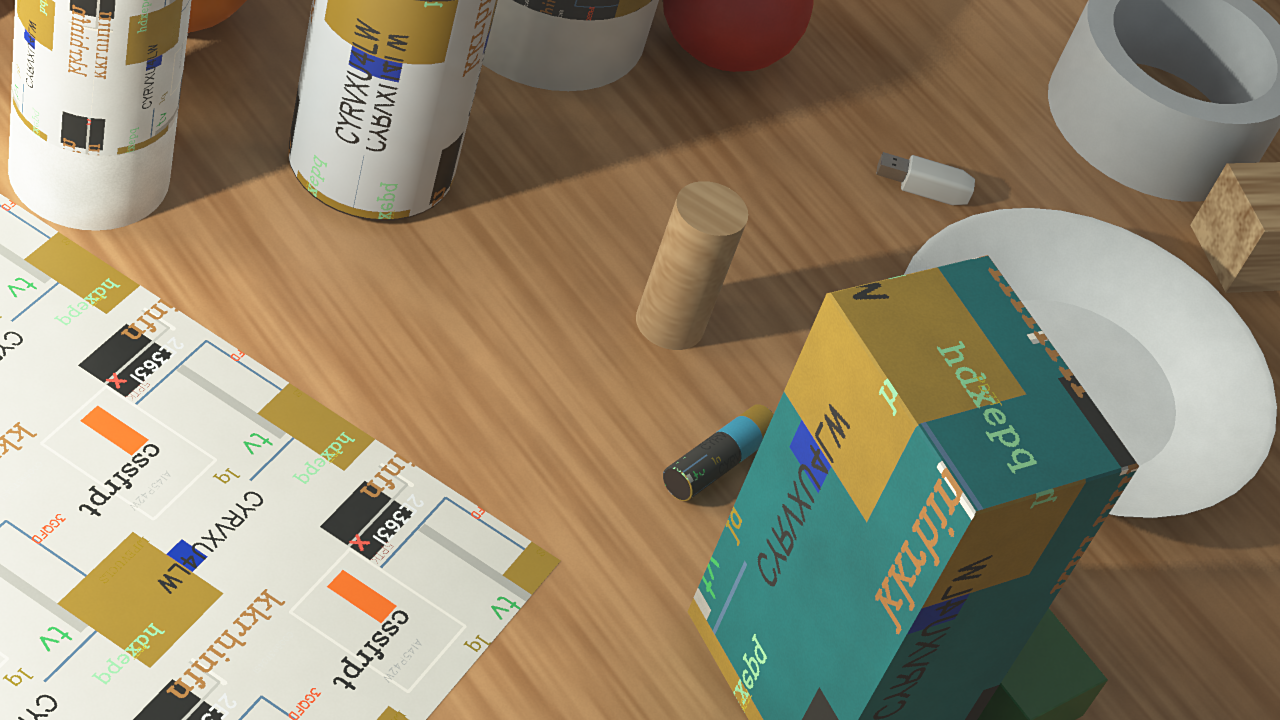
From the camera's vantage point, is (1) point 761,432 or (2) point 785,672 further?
(1) point 761,432

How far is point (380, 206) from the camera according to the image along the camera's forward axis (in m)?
0.901

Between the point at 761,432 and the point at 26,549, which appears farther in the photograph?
the point at 761,432

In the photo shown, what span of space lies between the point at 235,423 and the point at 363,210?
0.367 feet

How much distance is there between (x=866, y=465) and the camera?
0.701 meters

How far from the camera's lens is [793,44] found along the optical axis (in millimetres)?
997

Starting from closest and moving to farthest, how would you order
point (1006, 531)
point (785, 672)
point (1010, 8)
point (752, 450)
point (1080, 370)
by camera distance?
point (1006, 531), point (785, 672), point (752, 450), point (1080, 370), point (1010, 8)

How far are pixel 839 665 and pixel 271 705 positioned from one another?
0.605 feet

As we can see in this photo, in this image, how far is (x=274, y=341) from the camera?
862mm

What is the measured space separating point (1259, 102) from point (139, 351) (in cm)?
48.7

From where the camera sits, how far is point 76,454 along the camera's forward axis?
80.9 cm

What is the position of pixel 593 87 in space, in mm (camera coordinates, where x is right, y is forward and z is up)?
(-20, 989, 115)

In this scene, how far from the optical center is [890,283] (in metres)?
0.708

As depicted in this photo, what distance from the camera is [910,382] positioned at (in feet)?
2.241

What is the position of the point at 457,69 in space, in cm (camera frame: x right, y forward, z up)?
(-6.7, 85.8, 10.6)

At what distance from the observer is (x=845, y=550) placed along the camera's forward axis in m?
0.722

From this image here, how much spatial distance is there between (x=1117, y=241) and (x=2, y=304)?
44.7cm
